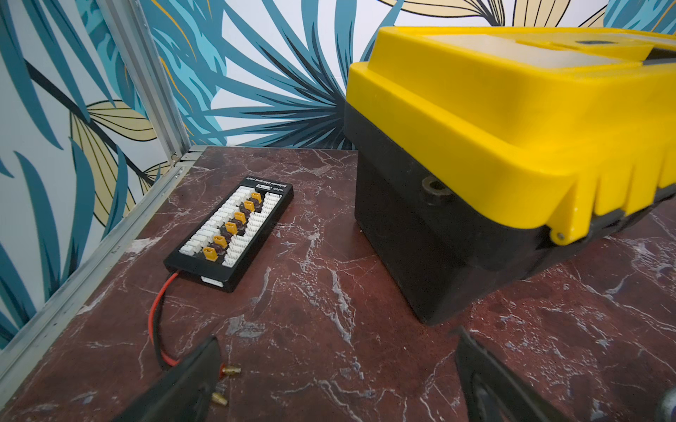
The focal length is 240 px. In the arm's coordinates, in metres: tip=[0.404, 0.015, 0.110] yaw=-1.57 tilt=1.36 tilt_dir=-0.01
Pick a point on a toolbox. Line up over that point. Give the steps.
Toolbox: at (510, 129)
Where the gripper would land: (327, 414)
Offset right in the picture ≈ 0.067 m
Offset up in the picture ≈ 0.052 m
Picture right, in the arm's axes = (cos(yaw), sin(yaw)) = (cos(-1.57), sin(-1.57)) = (0.001, -1.000)
Picture up, in the arm's axes = (-sin(yaw), cos(yaw)) = (1.000, 0.001)
Move = offset right × picture right + offset up × picture up = 0.067 × (0.001, -1.000) + 0.052 × (1.000, 0.001) = (0.052, -0.067) m
Target = tip + move = (0.404, 0.015) + (0.052, -0.067) = (0.456, -0.052) m
Length of the move = √(0.052² + (-0.067)²) = 0.085 m
Lined up already (within 0.02 m)? 0.085 ≥ 0.02, so no
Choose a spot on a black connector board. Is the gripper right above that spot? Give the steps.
Black connector board: at (217, 252)
Where the gripper would land: (327, 414)
Offset right in the picture ≈ -0.111 m
Offset up in the picture ≈ 0.111 m
Picture right, in the arm's axes = (cos(yaw), sin(yaw)) = (cos(-1.57), sin(-1.57)) = (0.001, -1.000)
Picture up, in the arm's axes = (-sin(yaw), cos(yaw)) = (1.000, 0.001)
Move = offset right × picture right + offset up × picture up = -0.111 × (0.001, -1.000) + 0.111 × (1.000, 0.001) = (0.111, 0.111) m
Target = tip + move = (0.404, 0.015) + (0.111, 0.111) = (0.515, 0.126) m
Length of the move = √(0.111² + 0.111²) = 0.157 m
Lined up (within 0.02 m)? 0.157 ≥ 0.02, so no
